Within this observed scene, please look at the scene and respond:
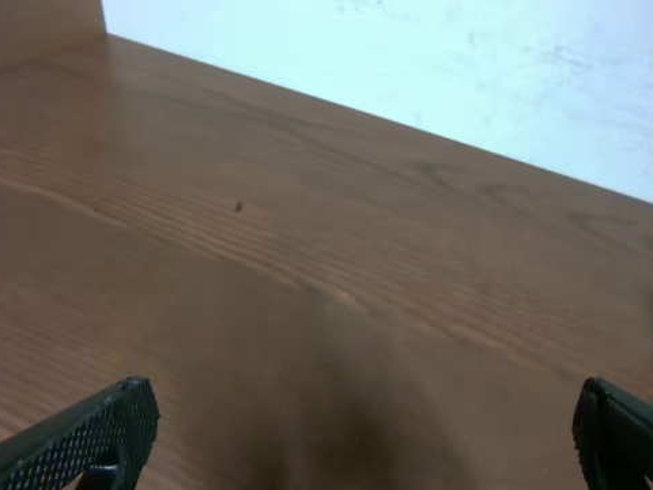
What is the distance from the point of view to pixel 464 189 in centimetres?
53.0

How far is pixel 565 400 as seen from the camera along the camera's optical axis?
0.331 meters

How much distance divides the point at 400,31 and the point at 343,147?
16.8cm

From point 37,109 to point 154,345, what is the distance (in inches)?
14.27

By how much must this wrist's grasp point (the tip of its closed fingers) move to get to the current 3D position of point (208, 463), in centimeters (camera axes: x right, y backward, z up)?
(-7.6, -17.4, -9.8)

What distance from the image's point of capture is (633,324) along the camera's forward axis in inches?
15.81

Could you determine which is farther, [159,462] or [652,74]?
[652,74]

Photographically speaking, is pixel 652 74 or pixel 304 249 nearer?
pixel 304 249

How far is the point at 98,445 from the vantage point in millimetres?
80

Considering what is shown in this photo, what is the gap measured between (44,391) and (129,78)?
45.6 cm

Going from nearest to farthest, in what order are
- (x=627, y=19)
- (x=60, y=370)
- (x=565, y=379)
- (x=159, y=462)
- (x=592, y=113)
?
(x=159, y=462)
(x=60, y=370)
(x=565, y=379)
(x=627, y=19)
(x=592, y=113)

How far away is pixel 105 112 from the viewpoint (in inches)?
21.13

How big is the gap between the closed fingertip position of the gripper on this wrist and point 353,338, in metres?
0.258

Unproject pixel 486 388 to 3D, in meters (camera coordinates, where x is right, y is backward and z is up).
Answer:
(0.123, -0.330, -0.110)

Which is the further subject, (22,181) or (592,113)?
(592,113)

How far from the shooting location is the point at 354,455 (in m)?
0.283

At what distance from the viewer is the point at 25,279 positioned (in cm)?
34.9

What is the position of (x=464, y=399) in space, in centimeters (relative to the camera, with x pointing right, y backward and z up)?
(10.3, -32.1, -11.5)

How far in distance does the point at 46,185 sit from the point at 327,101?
374 millimetres

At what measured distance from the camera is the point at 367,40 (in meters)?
0.579

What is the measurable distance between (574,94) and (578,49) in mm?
54

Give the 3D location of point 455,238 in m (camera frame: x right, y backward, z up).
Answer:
(0.136, -0.458, 0.006)

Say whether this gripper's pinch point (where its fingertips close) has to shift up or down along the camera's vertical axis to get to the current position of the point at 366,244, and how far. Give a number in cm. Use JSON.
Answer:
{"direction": "up", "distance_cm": 3.4}

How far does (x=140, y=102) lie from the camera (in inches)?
22.23

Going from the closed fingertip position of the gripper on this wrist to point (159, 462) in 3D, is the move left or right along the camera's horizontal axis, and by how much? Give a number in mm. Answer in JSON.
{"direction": "left", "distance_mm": 104}

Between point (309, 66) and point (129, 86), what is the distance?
240 millimetres

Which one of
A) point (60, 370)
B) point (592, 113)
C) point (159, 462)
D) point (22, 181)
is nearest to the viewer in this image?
point (159, 462)
